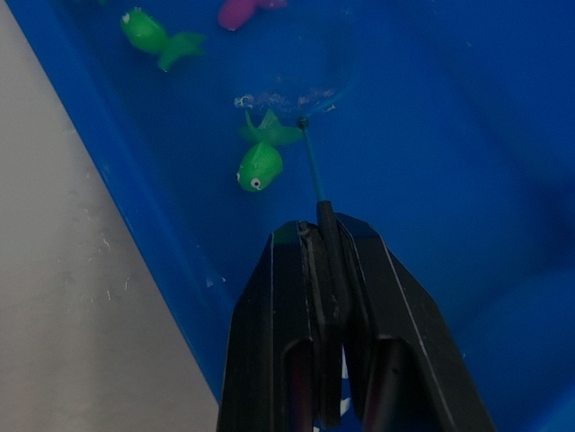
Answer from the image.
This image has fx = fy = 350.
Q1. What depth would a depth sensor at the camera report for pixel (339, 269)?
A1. 6.9 cm.

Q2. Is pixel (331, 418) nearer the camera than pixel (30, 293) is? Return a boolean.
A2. True

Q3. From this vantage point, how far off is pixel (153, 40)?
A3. 15.7 cm.

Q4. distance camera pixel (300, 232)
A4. 7.8 cm.

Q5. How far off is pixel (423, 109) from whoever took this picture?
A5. 17.2 cm.

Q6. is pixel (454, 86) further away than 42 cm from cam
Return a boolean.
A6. False

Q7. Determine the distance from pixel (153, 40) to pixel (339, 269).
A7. 14.4 cm.

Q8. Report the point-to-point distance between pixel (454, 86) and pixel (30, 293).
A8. 23.0 cm.

